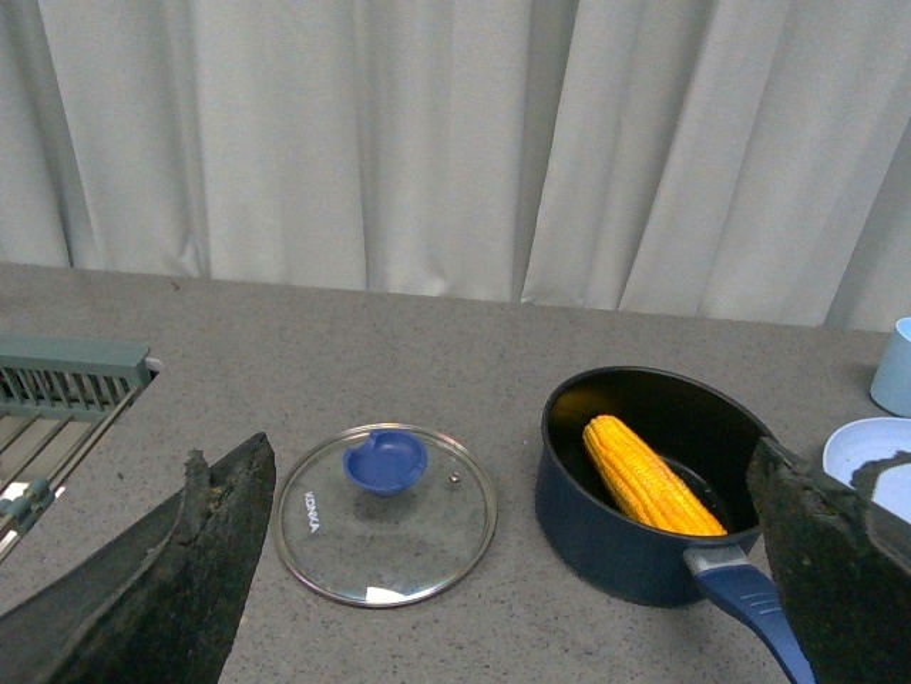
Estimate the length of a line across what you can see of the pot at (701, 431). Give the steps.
True size ≈ 16.0 cm
Edge pixels: (649, 604), (744, 408)
Size in pixels = √((744 − 649)² + (604 − 408)²) = 218 px
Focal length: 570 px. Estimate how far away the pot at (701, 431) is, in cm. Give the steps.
Distance from the camera = focal length × true size / size in pixels = 570 × 16.0 / 218 = 41.8 cm
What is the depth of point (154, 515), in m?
0.076
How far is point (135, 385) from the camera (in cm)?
59.3
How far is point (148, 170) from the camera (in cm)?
66.0
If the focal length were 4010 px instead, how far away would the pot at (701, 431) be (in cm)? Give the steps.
Distance from the camera = focal length × true size / size in pixels = 4010 × 16.0 / 218 = 294.3 cm
